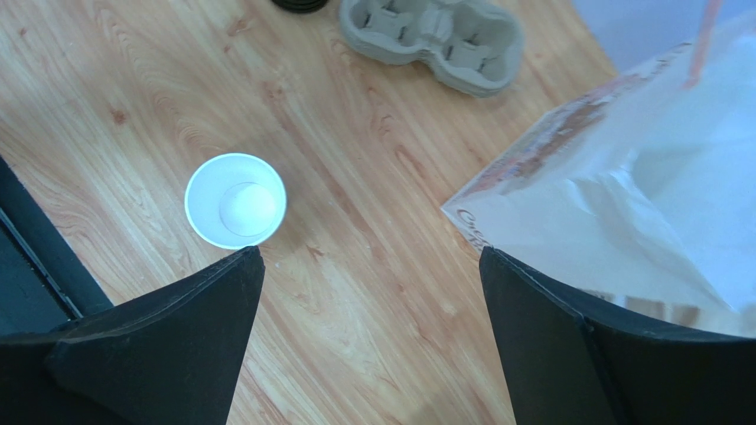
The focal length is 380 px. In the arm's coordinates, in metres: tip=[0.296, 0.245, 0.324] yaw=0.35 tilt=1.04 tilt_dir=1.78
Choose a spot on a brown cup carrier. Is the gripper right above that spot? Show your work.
Brown cup carrier: at (458, 34)
Where the gripper would land: (315, 263)
Error right in the picture ≈ 0.165 m
Error up in the picture ≈ 0.281 m
Picture right, in the arm's axes = (cos(yaw), sin(yaw)) = (cos(0.35), sin(0.35)) = (0.939, 0.343)
Picture up, in the arm's axes = (-sin(yaw), cos(yaw)) = (-0.343, 0.939)
Move = error right × picture right + error up × picture up = 0.165 × (0.939, 0.343) + 0.281 × (-0.343, 0.939) = (0.059, 0.320) m
New position = tip + move = (0.296, 0.245) + (0.059, 0.320) = (0.355, 0.565) m
Distance to move = √(0.059² + 0.320²) = 0.325 m
Lined up (within 0.02 m)? 0.325 ≥ 0.02, so no
